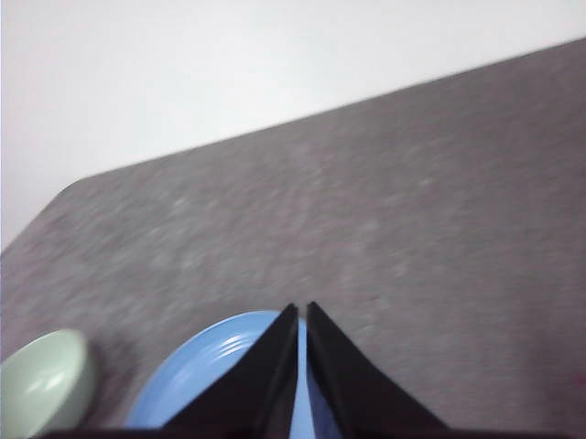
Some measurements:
Aiming the end effector at the plate at pixel (205,367) requires, in the camera image, a move down.
The plate at pixel (205,367) is positioned to the gripper's left.
